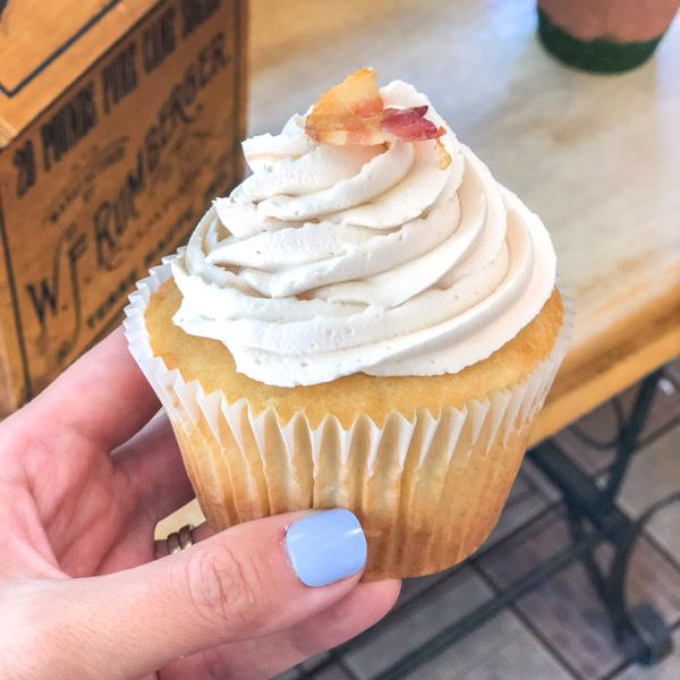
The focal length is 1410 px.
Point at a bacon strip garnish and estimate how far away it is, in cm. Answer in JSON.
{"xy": [367, 117], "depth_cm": 23.4}
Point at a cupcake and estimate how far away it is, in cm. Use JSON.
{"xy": [357, 332], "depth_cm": 22.9}
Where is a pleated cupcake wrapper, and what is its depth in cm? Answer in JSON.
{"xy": [356, 462], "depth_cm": 24.1}
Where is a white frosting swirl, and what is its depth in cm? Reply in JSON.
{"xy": [363, 258], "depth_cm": 23.1}
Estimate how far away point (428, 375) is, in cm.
23.3
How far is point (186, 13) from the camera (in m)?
0.316
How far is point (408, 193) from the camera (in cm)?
23.6
